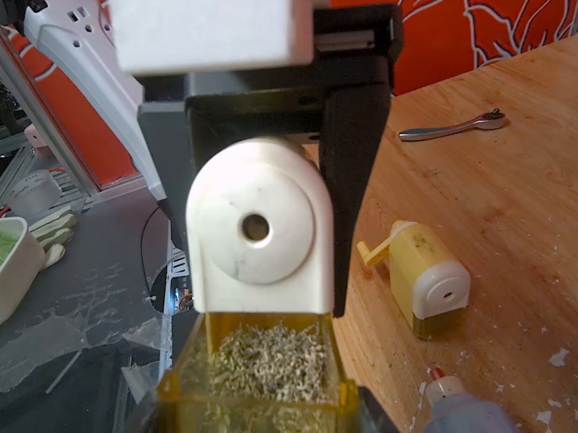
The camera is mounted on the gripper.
[INFO] d(point (x=491, y=378), the small yellow sharpener @ (x=424, y=274)): 0.10 m
[INFO] more distant: point (x=93, y=30) or point (x=31, y=341): point (x=31, y=341)
[INFO] depth gap the small yellow sharpener @ (x=424, y=274) vs point (x=293, y=155): 0.21 m
